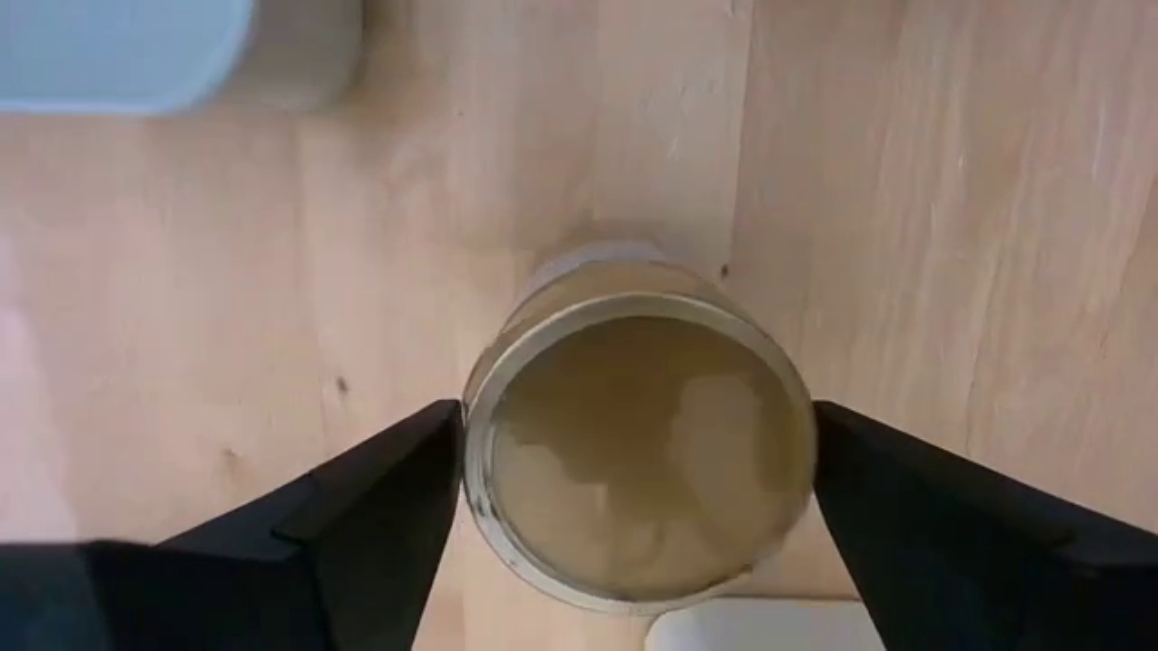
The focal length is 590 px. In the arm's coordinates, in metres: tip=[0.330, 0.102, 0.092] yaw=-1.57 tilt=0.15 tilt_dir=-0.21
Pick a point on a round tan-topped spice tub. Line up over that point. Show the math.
Round tan-topped spice tub: at (637, 443)
Going straight down, the gripper lands at: (638, 433)
Gap right in the image ≈ -0.002 m
Gap up in the image ≈ 0.004 m
Image right, in the arm's axes = (cos(yaw), sin(yaw)) = (cos(-1.57), sin(-1.57)) = (0.001, -1.000)
Image up, in the arm's axes = (-sin(yaw), cos(yaw)) = (1.000, 0.001)
Move = gap right · image right + gap up · image up = -0.002 · (0.001, -1.000) + 0.004 · (1.000, 0.001) = (0.004, 0.002) m
Goal = tip + move = (0.330, 0.102) + (0.004, 0.002) = (0.334, 0.104) m
Length of the move = √(0.004² + 0.002²) = 0.004 m
Lined up before the move (within 0.02 m)? 0.004 < 0.02, so yes
